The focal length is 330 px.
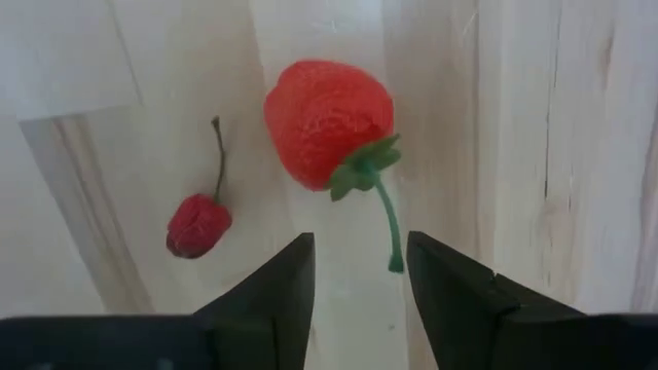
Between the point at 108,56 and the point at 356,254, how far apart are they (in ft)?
0.378

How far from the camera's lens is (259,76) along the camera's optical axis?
4.55 inches

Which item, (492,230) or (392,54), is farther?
(492,230)

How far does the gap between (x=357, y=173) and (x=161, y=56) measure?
0.078 metres

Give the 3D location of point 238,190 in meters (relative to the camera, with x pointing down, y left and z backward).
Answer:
(0.002, 0.035, -0.129)

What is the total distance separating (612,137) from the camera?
13.3 centimetres

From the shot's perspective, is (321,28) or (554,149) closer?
(321,28)

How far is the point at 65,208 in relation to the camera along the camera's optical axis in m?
0.125

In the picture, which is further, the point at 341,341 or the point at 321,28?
the point at 341,341

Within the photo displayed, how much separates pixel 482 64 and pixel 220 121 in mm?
98

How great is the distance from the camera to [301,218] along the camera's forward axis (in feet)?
0.442

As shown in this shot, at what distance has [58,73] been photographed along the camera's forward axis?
0.109 m

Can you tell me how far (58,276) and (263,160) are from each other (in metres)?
0.098

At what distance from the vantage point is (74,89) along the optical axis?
11.1 centimetres

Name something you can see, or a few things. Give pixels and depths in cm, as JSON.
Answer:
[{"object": "strawberry", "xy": [329, 123], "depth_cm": 8.5}]

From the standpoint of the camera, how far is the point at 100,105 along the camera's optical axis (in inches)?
4.48

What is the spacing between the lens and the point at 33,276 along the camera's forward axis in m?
0.133

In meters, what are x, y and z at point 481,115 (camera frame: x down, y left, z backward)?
(-0.027, -0.058, -0.127)
